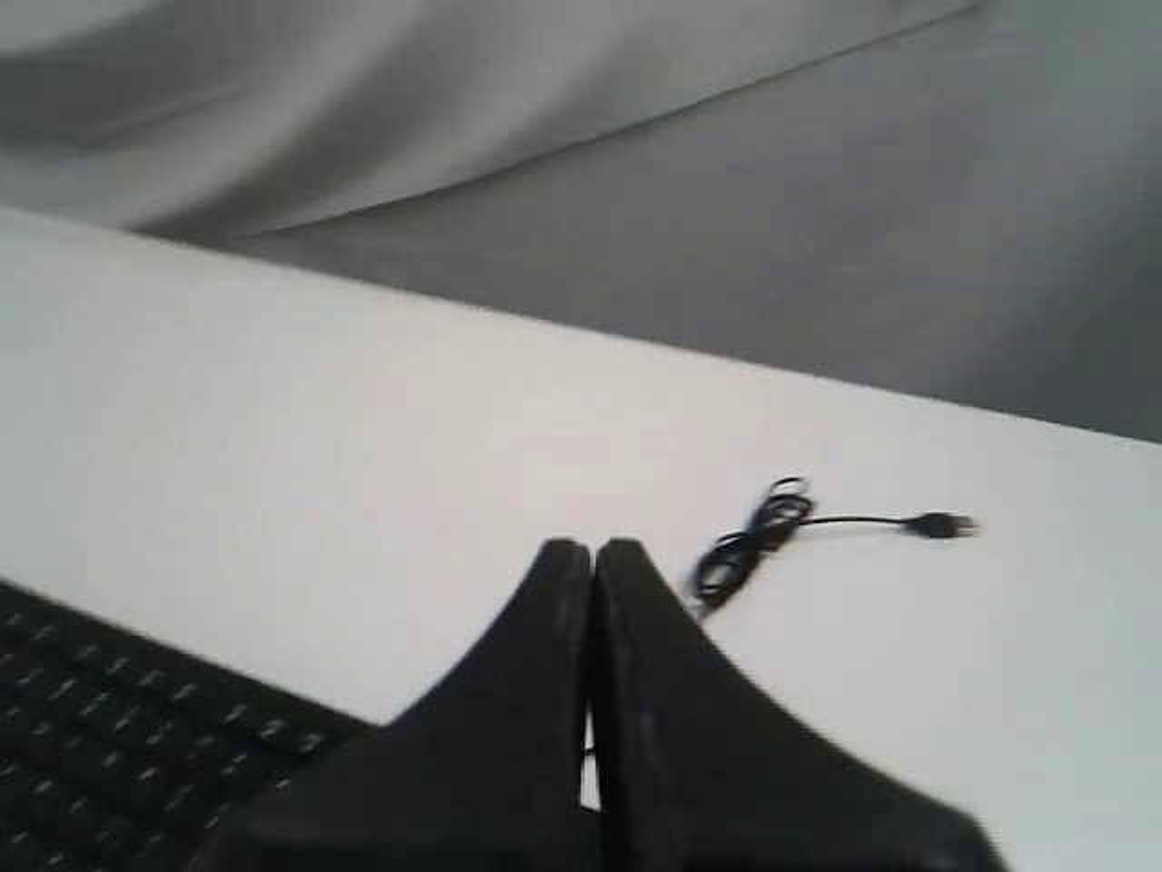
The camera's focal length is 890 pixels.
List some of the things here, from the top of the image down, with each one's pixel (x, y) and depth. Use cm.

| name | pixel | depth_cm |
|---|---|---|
| black USB cable | [787, 507] | 53.0 |
| black keyboard | [120, 749] | 36.3 |

